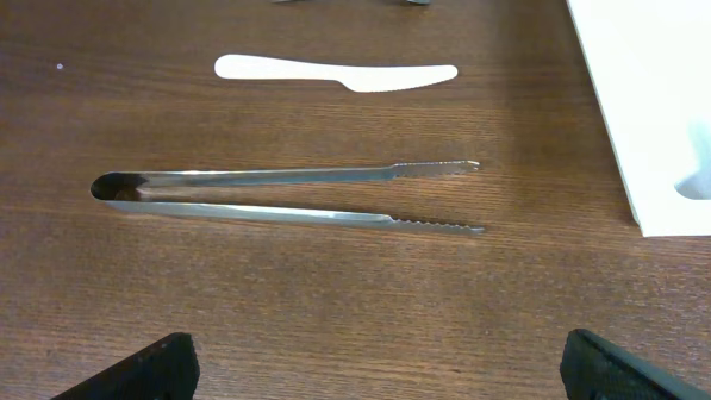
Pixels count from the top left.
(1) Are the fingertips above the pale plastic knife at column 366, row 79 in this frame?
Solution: no
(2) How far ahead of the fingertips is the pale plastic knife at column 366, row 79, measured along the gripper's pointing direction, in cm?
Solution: 21.0
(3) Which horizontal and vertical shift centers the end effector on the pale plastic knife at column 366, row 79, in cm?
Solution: left 1.1, up 3.9
